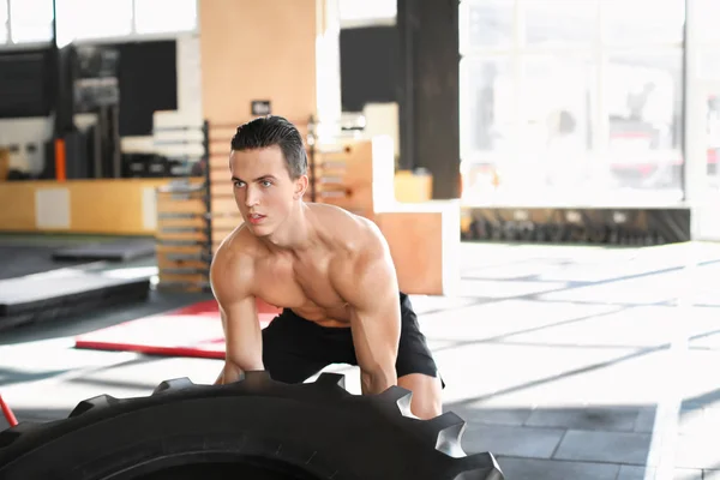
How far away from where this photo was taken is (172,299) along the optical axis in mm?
6902

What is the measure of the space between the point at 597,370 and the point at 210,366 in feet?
6.27

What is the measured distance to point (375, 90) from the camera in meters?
11.8

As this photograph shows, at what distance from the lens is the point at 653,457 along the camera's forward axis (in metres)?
3.00

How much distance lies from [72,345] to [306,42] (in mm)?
3096

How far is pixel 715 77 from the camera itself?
10.8 meters

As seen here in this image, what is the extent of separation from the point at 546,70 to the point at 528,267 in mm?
4089

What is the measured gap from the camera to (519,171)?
38.2 ft

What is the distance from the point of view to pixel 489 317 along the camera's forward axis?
5.86m

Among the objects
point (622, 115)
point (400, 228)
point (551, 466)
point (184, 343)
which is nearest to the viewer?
point (551, 466)

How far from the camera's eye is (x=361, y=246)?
7.40ft

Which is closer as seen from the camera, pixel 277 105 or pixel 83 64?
pixel 277 105

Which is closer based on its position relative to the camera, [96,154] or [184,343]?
[184,343]

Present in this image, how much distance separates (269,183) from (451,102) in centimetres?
995

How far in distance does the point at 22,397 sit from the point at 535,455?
2274 mm

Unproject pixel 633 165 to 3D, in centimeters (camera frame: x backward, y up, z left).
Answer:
(-1138, 95, -347)

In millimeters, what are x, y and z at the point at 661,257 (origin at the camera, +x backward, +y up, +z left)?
(-9008, -175, -3035)

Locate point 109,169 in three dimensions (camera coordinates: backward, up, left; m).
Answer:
(-12.80, 1.00, 3.57)

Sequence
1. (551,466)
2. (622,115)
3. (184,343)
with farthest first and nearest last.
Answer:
1. (622,115)
2. (184,343)
3. (551,466)

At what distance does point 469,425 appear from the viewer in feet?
11.3

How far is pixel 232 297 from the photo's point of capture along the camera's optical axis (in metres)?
2.24

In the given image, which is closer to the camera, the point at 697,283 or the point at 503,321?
the point at 503,321

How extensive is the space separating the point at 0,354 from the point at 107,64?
859 cm
